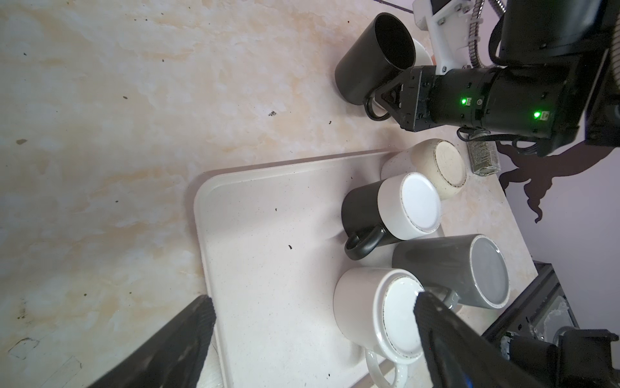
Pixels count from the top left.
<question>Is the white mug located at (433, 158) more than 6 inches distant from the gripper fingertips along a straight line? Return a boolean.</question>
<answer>True</answer>
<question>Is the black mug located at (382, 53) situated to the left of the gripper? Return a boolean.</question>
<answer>False</answer>
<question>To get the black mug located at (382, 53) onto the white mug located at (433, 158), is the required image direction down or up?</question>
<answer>Down.</answer>
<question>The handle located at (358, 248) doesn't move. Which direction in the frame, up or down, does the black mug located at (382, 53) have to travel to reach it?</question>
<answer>Down.</answer>
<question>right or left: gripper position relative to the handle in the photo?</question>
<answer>Left.</answer>
